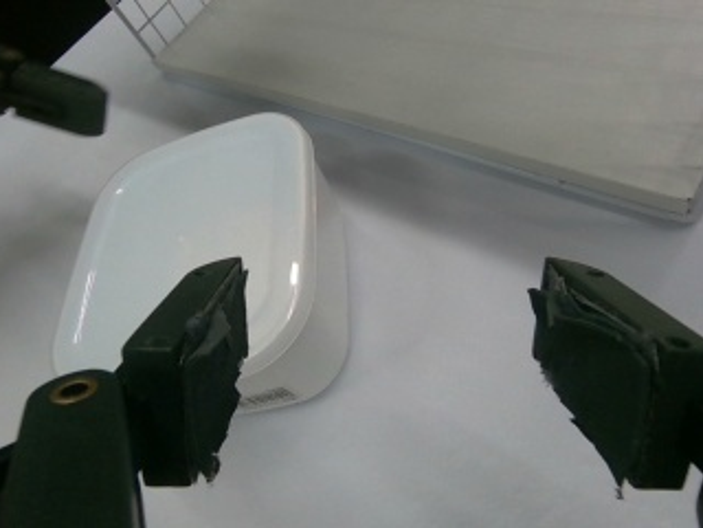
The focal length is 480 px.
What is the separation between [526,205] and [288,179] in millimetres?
111

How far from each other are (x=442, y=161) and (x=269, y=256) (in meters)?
0.120

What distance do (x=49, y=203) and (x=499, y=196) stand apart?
330 mm

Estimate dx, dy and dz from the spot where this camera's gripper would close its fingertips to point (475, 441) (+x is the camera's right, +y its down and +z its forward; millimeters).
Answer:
(39, 61, 70)

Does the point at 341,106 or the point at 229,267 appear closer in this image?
the point at 229,267

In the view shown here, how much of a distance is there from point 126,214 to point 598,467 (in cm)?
21.8

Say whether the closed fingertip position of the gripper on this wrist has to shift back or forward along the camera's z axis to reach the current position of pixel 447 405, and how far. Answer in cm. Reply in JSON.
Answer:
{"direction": "forward", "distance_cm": 8.0}

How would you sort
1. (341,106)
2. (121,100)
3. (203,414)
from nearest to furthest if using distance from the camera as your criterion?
(203,414)
(341,106)
(121,100)

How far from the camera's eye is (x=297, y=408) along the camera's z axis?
21.3 cm

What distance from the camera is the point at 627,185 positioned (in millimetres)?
196

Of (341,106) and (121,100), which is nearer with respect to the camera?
(341,106)

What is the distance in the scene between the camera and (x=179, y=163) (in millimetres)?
224

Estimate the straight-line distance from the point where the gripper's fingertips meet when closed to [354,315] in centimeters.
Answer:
11.5

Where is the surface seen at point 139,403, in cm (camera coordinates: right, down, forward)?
(-3.1, 2.0, 6.9)

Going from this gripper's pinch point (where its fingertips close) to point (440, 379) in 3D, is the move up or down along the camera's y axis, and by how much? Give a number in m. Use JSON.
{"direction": "down", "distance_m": 0.041}

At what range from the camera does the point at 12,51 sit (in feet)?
0.762

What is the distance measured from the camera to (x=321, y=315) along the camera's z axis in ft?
0.649

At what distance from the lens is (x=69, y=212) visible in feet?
1.138

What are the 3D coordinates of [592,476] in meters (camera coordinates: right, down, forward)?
(0.083, 0.073, 0.164)

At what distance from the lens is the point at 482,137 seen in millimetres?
234

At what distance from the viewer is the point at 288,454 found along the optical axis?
20.4 centimetres

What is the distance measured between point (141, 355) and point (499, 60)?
249 mm

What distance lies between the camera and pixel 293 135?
8.11 inches

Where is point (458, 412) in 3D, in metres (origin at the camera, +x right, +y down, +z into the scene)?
(0.042, 0.059, 0.189)

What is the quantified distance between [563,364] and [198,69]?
0.351 metres

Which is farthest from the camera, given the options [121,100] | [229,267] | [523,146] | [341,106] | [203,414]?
[121,100]

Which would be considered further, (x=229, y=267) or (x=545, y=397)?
(x=545, y=397)
